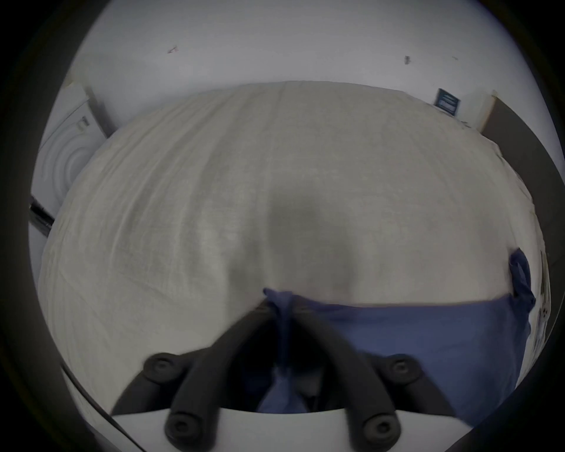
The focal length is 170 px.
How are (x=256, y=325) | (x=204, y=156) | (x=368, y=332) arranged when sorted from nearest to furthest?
(x=256, y=325) < (x=368, y=332) < (x=204, y=156)

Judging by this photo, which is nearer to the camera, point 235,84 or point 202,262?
point 202,262

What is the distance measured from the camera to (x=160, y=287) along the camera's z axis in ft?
0.390

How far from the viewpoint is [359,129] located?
22.4cm

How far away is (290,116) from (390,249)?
0.263m

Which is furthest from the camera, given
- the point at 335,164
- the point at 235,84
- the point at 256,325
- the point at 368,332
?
the point at 235,84

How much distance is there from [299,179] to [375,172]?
0.308ft

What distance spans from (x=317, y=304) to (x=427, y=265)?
11.2 cm

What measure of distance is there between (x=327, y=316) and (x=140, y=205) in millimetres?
252

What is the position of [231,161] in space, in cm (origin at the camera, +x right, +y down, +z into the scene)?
(-6.4, -8.1, 19.2)

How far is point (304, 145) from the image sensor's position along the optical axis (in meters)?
0.200

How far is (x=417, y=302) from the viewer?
101 millimetres

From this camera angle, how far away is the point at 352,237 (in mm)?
134

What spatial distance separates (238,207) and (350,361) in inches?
5.73

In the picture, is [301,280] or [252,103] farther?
[252,103]

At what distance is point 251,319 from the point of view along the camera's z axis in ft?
0.254

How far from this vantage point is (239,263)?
0.422ft

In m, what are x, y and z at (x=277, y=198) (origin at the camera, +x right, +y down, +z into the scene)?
(-0.005, -0.027, 0.158)

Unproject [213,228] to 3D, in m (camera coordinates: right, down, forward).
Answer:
(-0.064, 0.002, 0.145)

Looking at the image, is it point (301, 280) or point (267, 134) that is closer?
point (301, 280)

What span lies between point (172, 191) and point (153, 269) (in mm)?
99

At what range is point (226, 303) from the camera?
0.113 m

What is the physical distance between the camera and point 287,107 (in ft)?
0.912
